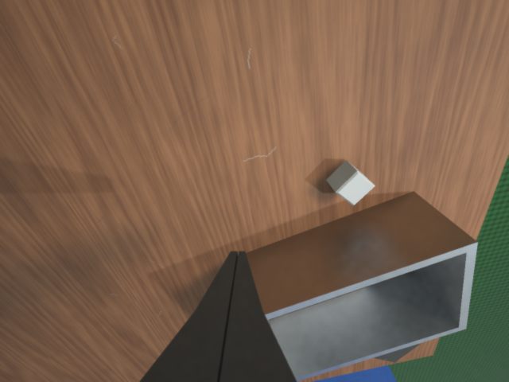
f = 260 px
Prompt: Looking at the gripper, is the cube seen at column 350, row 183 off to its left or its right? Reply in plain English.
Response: Relative to my fingers, the cube seen at column 350, row 183 is on my right.

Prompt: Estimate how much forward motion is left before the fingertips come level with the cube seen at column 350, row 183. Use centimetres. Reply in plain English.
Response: Moving straight along its axis, the tool tip reaches the level of the cube seen at column 350, row 183 after 6.8 centimetres.

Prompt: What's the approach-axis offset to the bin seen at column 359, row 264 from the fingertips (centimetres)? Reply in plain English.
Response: The axial distance from the jaws to the bin seen at column 359, row 264 is 4.7 centimetres.

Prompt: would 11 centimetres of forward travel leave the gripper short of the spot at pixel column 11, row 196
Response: No.

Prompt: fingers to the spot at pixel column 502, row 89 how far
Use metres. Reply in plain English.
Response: The distance from the fingertips to the spot at pixel column 502, row 89 is 0.223 metres.

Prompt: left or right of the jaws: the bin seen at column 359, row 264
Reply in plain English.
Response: To grasp the bin seen at column 359, row 264, the jaws have to slide right.

